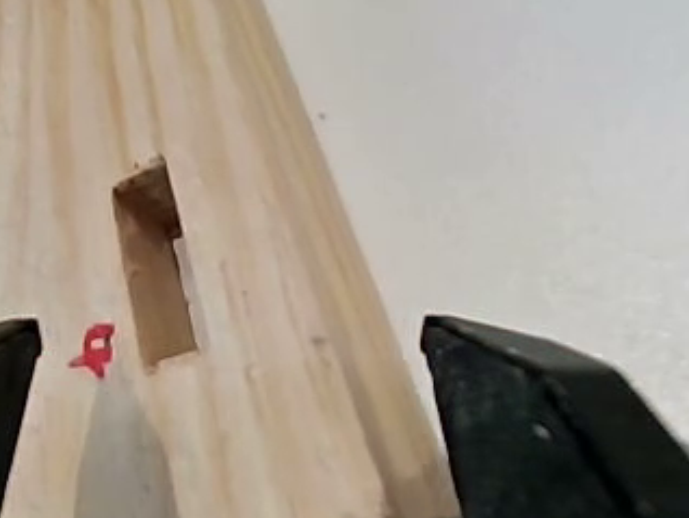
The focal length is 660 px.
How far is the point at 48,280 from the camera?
0.113 meters

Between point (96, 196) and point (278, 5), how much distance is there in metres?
0.061

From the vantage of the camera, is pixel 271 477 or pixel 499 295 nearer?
pixel 271 477

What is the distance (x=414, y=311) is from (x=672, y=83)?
48 millimetres

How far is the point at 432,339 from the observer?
0.330 feet

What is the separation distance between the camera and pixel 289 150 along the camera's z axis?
0.109 metres

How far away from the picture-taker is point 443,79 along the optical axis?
122 millimetres

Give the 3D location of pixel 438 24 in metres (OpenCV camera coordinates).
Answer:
(0.016, -0.042, 0.126)

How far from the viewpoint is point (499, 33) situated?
0.120 meters

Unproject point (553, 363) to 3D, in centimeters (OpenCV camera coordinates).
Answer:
(2.3, 1.2, 7.8)

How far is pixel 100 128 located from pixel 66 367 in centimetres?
4.6

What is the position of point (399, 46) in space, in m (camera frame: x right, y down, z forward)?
(0.010, -0.039, 0.128)

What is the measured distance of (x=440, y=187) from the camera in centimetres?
11.5

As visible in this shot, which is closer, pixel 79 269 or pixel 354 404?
pixel 354 404

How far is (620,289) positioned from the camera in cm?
9.9

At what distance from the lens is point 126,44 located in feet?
0.408

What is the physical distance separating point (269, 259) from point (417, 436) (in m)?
0.032

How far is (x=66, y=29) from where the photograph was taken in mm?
135

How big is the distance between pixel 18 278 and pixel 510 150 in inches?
3.55

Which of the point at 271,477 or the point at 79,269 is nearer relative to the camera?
the point at 271,477

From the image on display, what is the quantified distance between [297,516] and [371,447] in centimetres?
1.3
